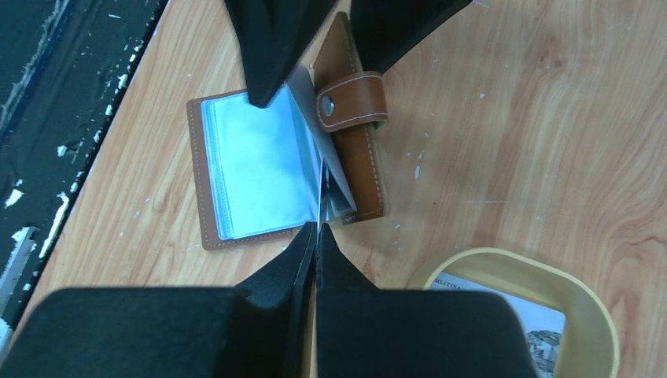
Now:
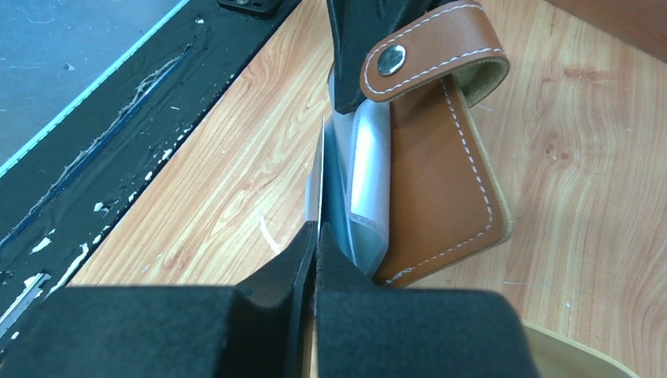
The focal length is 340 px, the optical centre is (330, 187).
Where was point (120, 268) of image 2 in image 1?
[111, 216]
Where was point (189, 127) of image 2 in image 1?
[140, 44]
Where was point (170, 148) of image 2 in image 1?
[124, 73]
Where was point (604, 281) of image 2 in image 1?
[572, 194]
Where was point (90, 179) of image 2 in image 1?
[40, 119]
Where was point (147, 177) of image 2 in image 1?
[107, 112]
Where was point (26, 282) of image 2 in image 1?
[14, 237]
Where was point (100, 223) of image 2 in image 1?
[71, 169]
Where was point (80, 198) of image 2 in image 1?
[37, 142]
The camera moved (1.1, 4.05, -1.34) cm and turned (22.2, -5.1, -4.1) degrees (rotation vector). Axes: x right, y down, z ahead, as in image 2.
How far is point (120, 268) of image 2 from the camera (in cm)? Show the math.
Same point in image 1: (111, 216)
Lens distortion: small
Corrected for the turn = (111, 216) rotated by (-22.2, 5.1, 4.1) degrees = (125, 338)
Parallax in y = 338 - 268 = 70 px
Pixels from centre = 338 - 187 = 151 px
Depth = (focal length * move down - pixels from centre * move ahead) / parallax = (340 * 4.05 - 151 * (-1.34)) / 70 = (1377 - (-202.34)) / 70 = 1579.34 / 70 = 22.6 cm
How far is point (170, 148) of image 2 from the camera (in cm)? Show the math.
Same point in image 1: (124, 73)
Lens distortion: small
Corrected for the turn = (124, 73) rotated by (-22.2, 5.1, 4.1) degrees = (177, 199)
Parallax in y = 199 - 148 = 51 px
Pixels from centre = 199 - 187 = 12 px
Depth = (focal length * move down - pixels from centre * move ahead) / parallax = (340 * 4.05 - 12 * (-1.34)) / 51 = (1377 - (-16.08)) / 51 = 1393.08 / 51 = 27.3 cm
